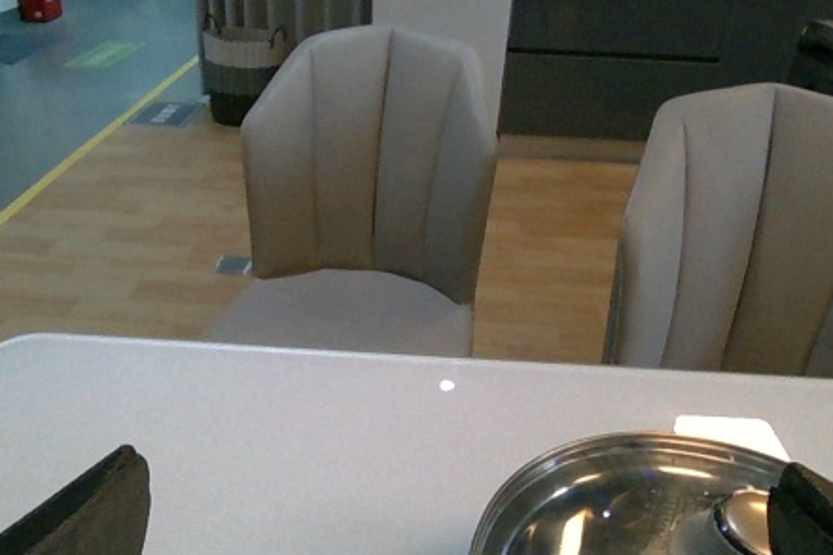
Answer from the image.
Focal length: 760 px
the lid knob at pixel (729, 544) side relative to gripper (left/right):
right
